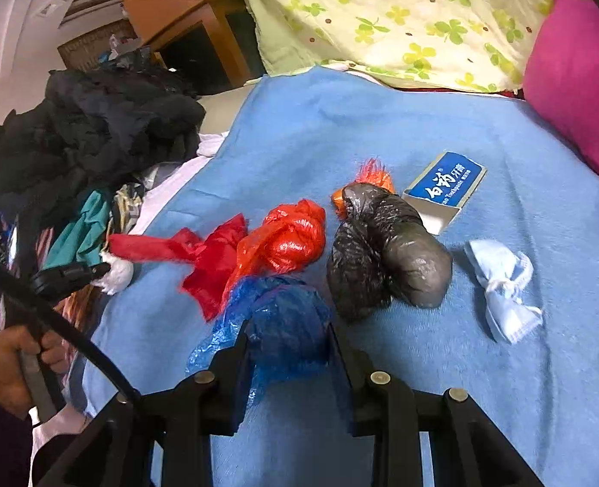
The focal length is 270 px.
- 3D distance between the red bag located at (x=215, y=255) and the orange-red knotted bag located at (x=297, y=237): 0.072 m
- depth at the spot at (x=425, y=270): 0.157 m
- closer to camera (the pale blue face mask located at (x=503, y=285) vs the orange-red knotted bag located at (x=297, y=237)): The pale blue face mask
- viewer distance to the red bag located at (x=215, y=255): 0.212 m
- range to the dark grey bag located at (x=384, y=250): 0.180 m
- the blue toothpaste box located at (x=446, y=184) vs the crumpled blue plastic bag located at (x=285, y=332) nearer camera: The crumpled blue plastic bag
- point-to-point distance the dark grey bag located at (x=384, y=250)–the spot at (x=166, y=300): 0.233 m
